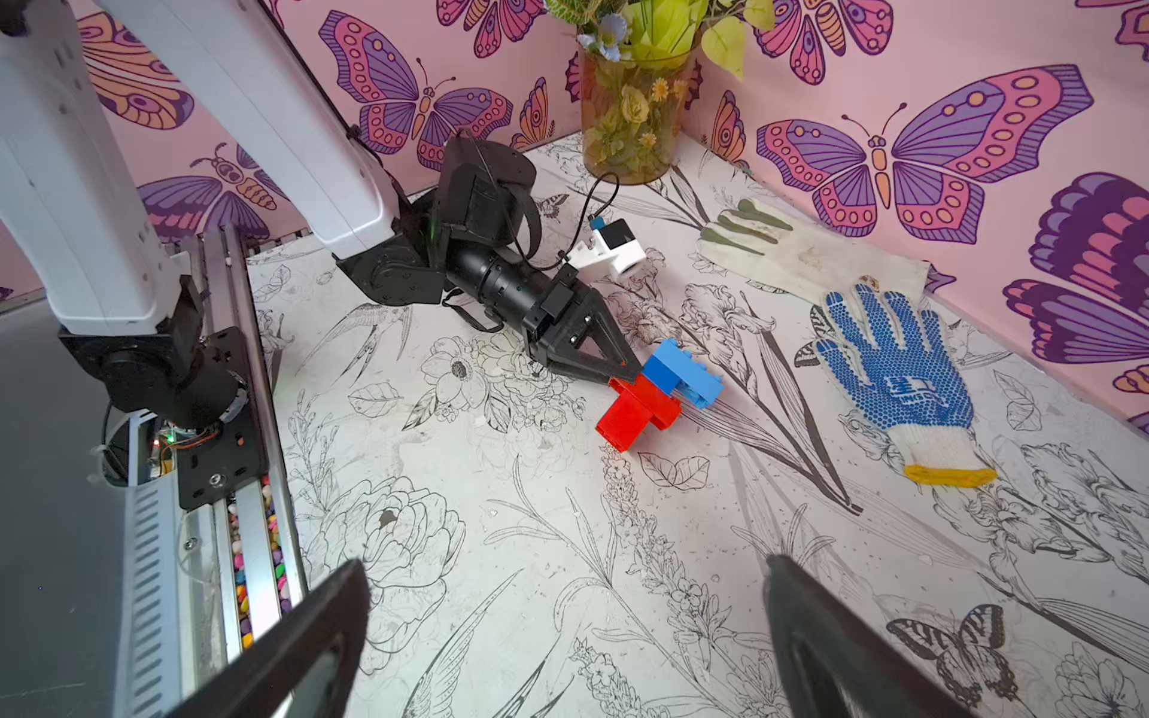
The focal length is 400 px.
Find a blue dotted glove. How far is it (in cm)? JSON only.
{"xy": [911, 397], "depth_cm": 40.8}
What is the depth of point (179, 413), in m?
0.369
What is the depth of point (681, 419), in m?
0.406
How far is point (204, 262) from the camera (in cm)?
54.9
